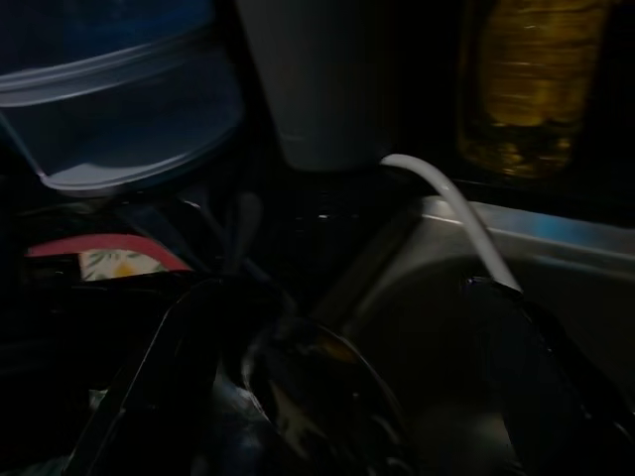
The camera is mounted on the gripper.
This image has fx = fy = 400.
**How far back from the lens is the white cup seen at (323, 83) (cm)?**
30.4 centimetres

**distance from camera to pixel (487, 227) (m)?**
0.288 metres

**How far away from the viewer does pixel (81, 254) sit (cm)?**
26.5 centimetres

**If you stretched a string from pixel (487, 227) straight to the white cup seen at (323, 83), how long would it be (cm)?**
16.0 centimetres

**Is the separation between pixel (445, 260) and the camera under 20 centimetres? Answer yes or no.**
No

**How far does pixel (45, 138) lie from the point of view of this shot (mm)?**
419 millimetres

